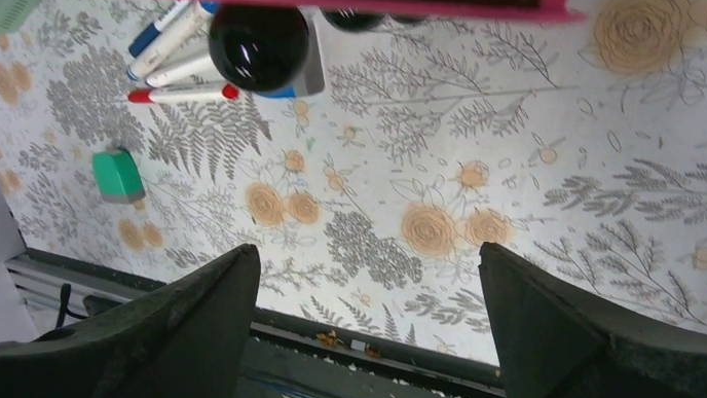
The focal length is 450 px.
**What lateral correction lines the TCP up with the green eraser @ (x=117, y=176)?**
Left 24.5 cm.

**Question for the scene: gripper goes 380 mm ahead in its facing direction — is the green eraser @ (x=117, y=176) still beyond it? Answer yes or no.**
No.

